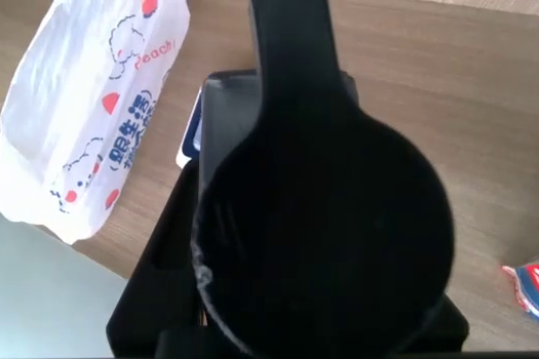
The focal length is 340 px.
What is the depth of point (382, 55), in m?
0.42
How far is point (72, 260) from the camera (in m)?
1.29
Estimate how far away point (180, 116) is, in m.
0.48
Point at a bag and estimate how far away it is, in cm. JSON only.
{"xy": [80, 51], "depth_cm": 45.4}
